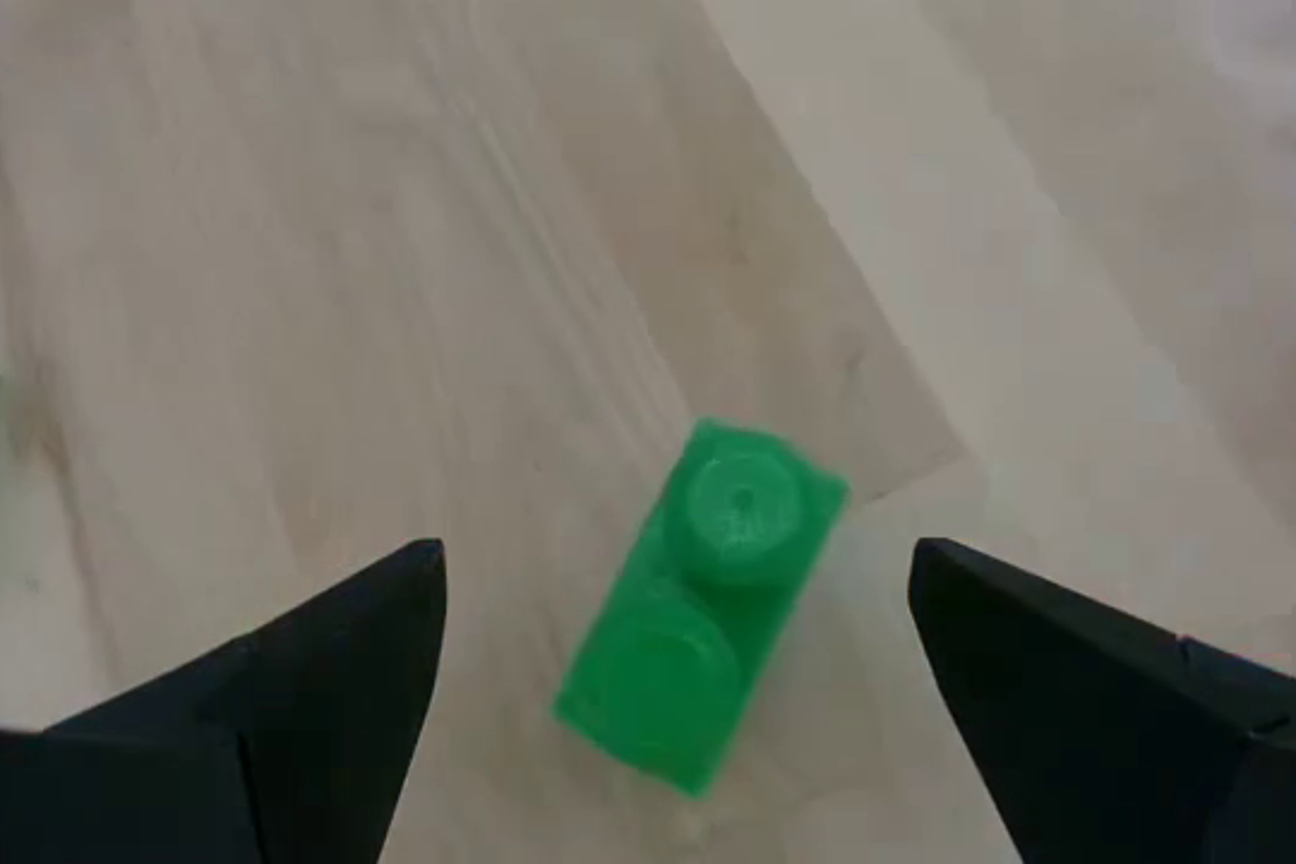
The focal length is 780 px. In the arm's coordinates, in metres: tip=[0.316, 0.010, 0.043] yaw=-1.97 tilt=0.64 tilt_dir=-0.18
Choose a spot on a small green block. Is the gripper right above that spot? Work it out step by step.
Small green block: at (702, 598)
Where the gripper would land: (686, 580)
Gap right in the image ≈ 0.002 m
Gap up in the image ≈ -0.003 m
Image right, in the arm's axes = (cos(yaw), sin(yaw)) = (cos(-1.97), sin(-1.97)) = (-0.389, -0.921)
Image up, in the arm's axes = (-sin(yaw), cos(yaw)) = (0.921, -0.389)
Move = gap right · image right + gap up · image up = 0.002 · (-0.389, -0.921) + (-0.003) · (0.921, -0.389) = (-0.004, -0.001) m
Goal = tip + move = (0.316, 0.010) + (-0.004, -0.001) = (0.312, 0.009) m
Length of the move = √((-0.004)² + (-0.001)²) = 0.004 m
Lined up (within 0.02 m)? 0.004 < 0.02, so yes
